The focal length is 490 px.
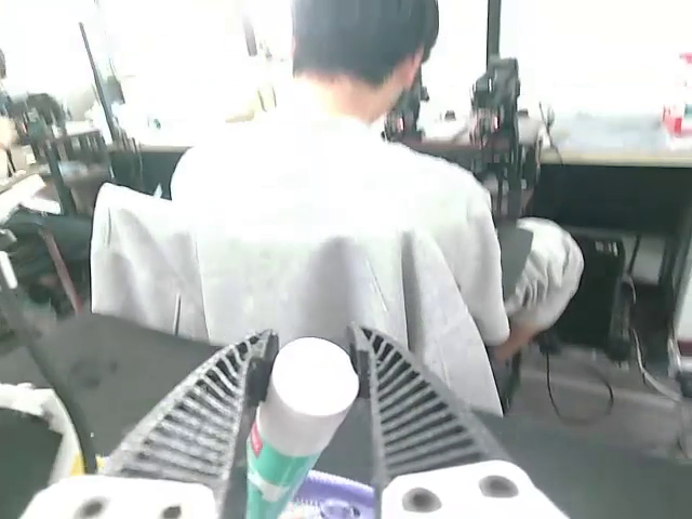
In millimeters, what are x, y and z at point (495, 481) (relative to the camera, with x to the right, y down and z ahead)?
(25, 36, 78)

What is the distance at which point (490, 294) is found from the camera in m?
0.674

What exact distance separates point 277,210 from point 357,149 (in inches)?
5.15

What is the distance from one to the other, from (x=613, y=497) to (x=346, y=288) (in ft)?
0.993

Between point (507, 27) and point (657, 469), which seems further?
point (507, 27)

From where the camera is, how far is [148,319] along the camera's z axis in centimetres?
65.8

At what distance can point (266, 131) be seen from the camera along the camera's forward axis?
645 millimetres

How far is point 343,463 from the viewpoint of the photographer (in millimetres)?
402

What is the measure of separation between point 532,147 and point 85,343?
3.447 feet

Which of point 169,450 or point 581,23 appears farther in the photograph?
point 581,23

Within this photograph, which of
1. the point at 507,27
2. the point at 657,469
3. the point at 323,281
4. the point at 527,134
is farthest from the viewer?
the point at 507,27

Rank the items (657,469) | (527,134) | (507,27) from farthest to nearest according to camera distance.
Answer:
(507,27), (527,134), (657,469)

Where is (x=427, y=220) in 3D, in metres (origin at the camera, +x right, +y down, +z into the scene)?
(0.107, -0.043, 0.596)

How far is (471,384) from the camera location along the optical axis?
0.553 meters

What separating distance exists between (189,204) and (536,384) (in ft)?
4.081

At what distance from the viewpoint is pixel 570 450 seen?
1.285 feet

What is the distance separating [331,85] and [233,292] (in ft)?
0.967

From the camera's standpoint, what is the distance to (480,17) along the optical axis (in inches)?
68.12

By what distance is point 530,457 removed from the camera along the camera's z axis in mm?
389

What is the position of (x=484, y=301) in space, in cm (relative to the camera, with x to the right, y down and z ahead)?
(20.0, 6.3, 67.4)

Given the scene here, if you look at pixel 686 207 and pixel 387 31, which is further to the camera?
pixel 686 207

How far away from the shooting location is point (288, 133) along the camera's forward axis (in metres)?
0.632

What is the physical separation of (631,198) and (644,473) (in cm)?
134.2
